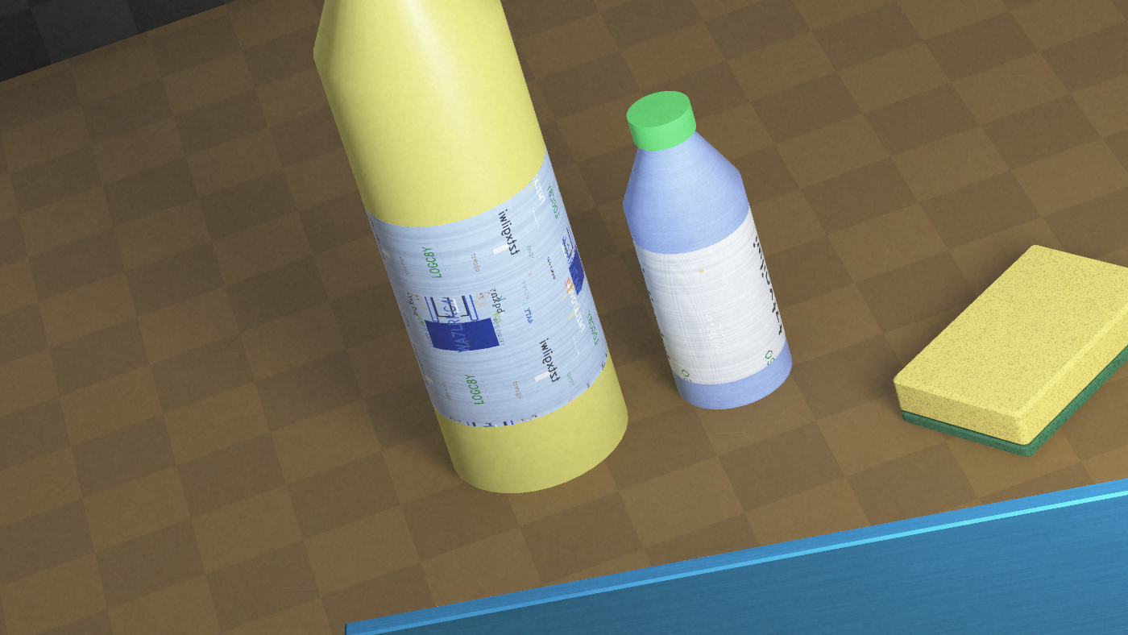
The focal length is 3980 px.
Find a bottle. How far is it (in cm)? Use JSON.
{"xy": [702, 260], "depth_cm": 184.5}
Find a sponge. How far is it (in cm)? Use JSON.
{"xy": [1022, 353], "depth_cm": 182.3}
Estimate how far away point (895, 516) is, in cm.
179.1
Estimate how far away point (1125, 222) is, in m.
1.934
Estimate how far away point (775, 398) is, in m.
1.889
